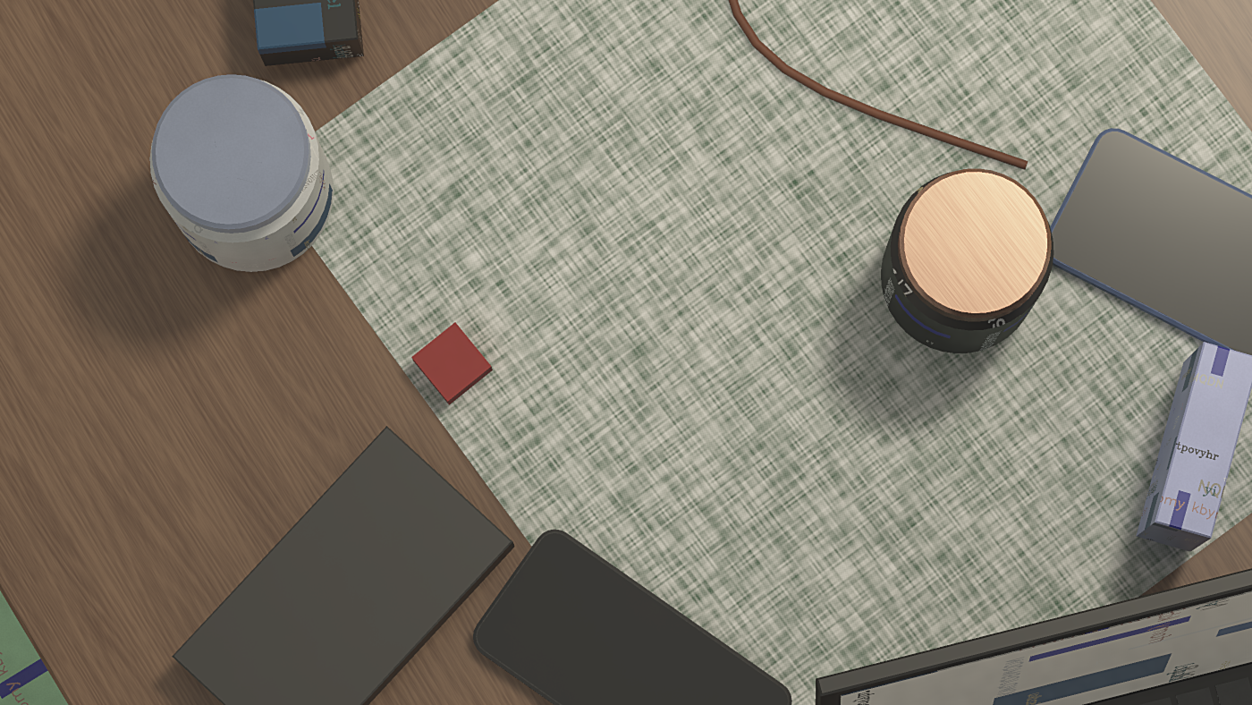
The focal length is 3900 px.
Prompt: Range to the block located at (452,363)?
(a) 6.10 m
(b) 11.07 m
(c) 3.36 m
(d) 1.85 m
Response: (d)

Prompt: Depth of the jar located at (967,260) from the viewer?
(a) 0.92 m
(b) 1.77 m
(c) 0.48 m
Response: (b)

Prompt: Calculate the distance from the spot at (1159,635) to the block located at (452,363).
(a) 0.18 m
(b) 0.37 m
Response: (b)

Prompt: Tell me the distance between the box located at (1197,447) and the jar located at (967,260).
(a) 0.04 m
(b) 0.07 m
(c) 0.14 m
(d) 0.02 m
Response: (c)

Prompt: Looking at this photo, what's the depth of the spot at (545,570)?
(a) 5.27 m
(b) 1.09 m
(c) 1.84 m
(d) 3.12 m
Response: (c)

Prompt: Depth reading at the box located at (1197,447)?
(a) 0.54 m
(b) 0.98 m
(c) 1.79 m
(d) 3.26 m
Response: (c)

